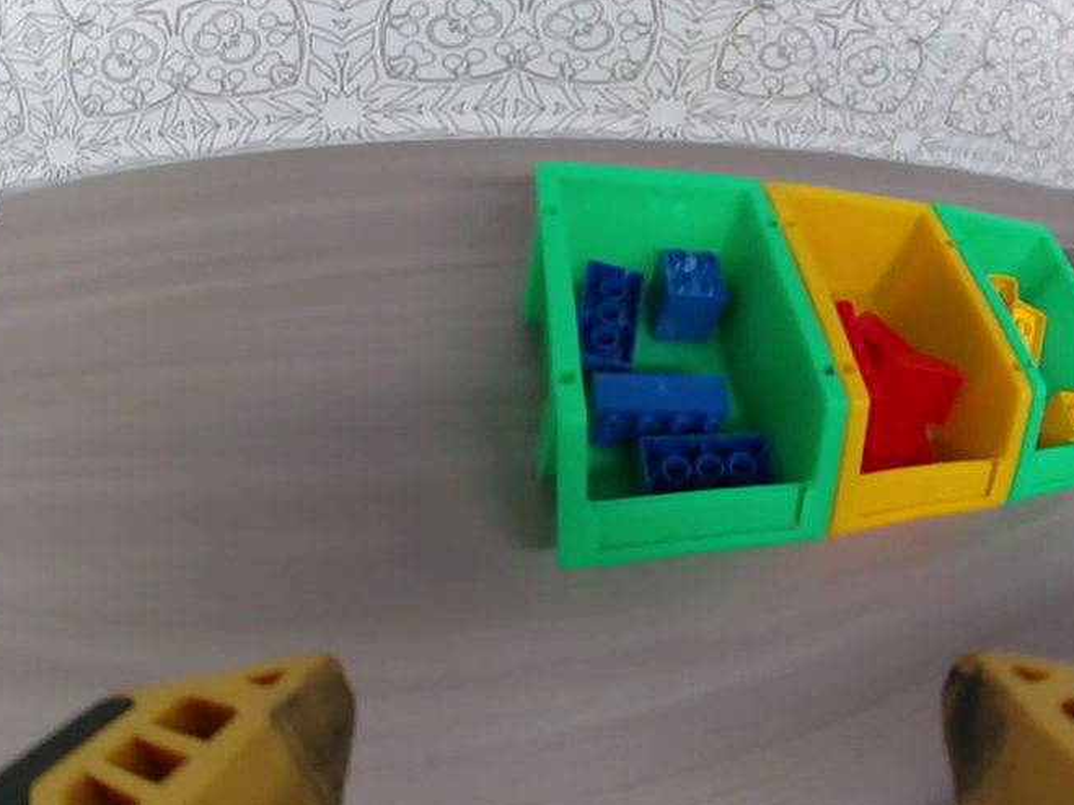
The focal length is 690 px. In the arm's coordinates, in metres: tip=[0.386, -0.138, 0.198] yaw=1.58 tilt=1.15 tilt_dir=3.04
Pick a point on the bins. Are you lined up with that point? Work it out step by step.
Bins: at (683, 517)
Going straight down, the gripper lands at: (524, 769)
Error right in the image ~ 0.054 m
Error up in the image ~ 0.102 m
Image right, in the arm's axes = (cos(yaw), sin(yaw)) = (cos(1.58), sin(1.58)) = (-0.009, 1.000)
Image up, in the arm's axes = (-sin(yaw), cos(yaw)) = (-1.000, -0.009)
Move = error right * image right + error up * image up = 0.054 * (-0.009, 1.000) + 0.102 * (-1.000, -0.009) = (-0.102, 0.053) m
Target = tip + move = (0.386, -0.138) + (-0.102, 0.053) = (0.284, -0.085) m
Length of the move = sqrt((-0.102)**2 + 0.053**2) = 0.115 m
Lined up (within 0.02 m)? 0.115 >= 0.02, so no
